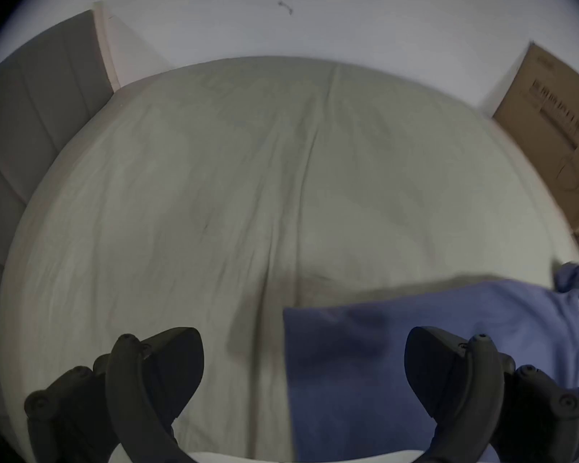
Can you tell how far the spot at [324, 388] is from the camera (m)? It's roughly 0.097 m from the lens.
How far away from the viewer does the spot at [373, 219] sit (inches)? The camera is 6.6 in from the spot at [373, 219].
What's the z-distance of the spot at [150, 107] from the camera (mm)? It's roughly 288 mm from the lens.
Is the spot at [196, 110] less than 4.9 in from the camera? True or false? false
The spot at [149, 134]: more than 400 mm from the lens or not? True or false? false
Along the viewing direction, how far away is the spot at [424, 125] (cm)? Depth: 28.1 cm.
